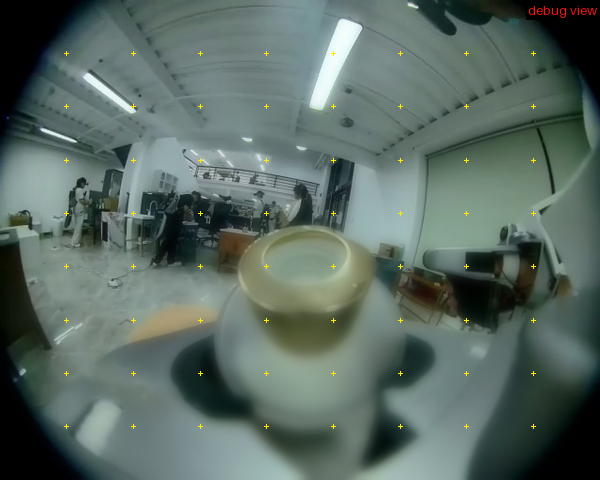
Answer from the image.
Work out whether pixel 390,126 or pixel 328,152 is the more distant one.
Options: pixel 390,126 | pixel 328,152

pixel 328,152

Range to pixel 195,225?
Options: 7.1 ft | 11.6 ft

7.1 ft

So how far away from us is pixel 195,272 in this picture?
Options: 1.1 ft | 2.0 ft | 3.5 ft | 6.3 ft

6.3 ft

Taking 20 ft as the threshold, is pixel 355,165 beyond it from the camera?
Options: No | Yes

No

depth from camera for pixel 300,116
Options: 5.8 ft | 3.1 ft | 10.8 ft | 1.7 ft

5.8 ft

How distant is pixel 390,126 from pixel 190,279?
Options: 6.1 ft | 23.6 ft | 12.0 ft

12.0 ft

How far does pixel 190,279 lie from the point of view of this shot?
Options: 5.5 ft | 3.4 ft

5.5 ft

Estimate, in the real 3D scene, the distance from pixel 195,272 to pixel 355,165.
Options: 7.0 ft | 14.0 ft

14.0 ft

